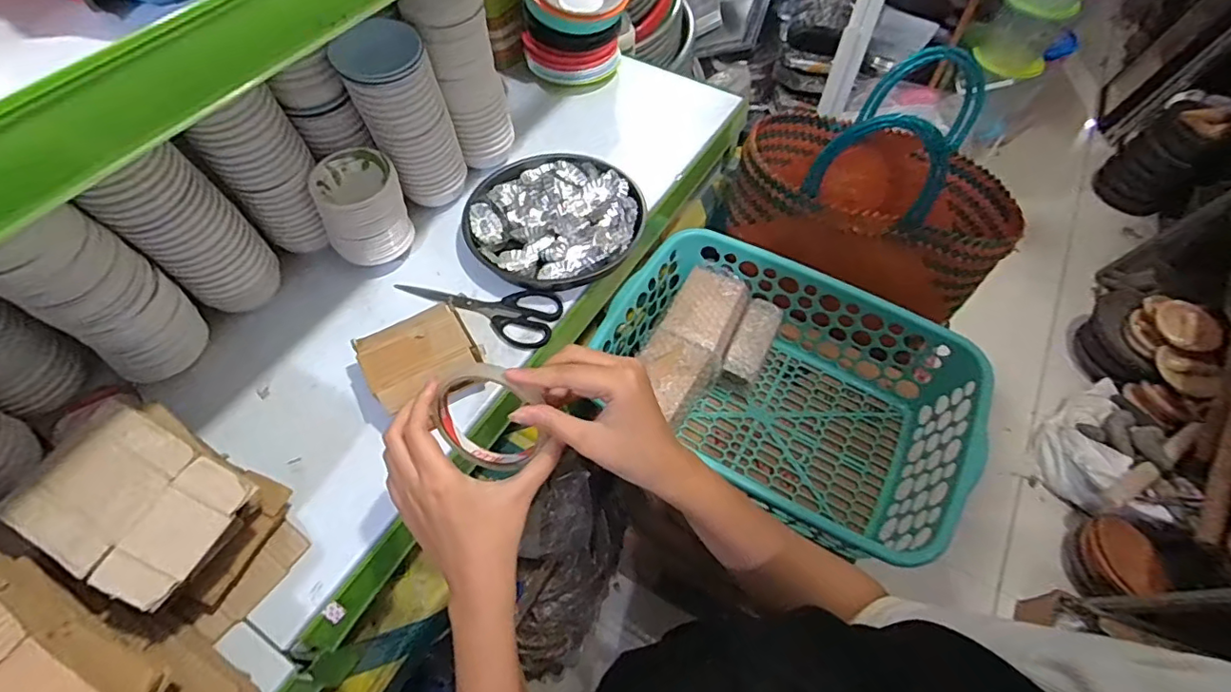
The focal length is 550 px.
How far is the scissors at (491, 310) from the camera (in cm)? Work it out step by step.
Edge pixels: (395, 288), (557, 296)
Physical size parallel to the image plane ≈ 18.3 cm
Size in the image = √((557 − 395)² + (296 − 288)²) = 162 px
Depth = focal length × physical size / size in the image = 550 × 18.3 / 162 = 62.1 cm
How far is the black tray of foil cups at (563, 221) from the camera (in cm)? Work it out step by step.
Edge pixels: (462, 221), (643, 221)
Physical size parallel to the image plane ≈ 22.1 cm
Size in the image = 643 − 462 = 181 px
Depth = focal length × physical size / size in the image = 550 × 22.1 / 181 = 67.2 cm
